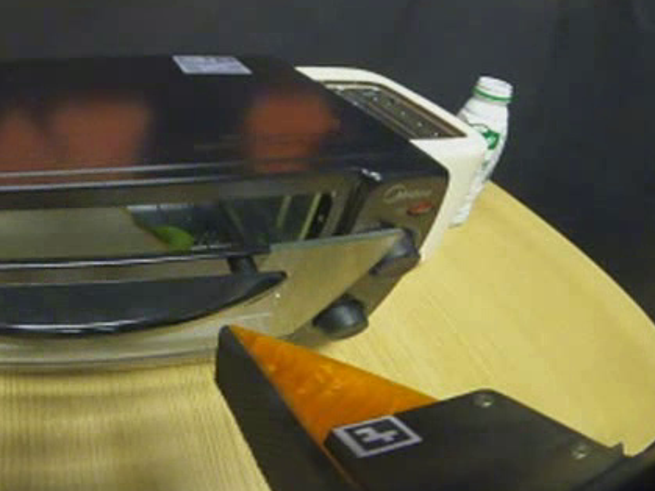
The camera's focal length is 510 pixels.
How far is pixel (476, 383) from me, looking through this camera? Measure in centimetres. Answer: 41.8 centimetres
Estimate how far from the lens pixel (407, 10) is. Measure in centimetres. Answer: 79.4 centimetres
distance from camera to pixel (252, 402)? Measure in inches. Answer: 5.2 inches
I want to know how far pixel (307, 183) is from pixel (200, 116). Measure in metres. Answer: 0.085 metres
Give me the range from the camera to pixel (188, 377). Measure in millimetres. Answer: 348 millimetres
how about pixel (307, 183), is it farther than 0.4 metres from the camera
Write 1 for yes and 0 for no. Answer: 0
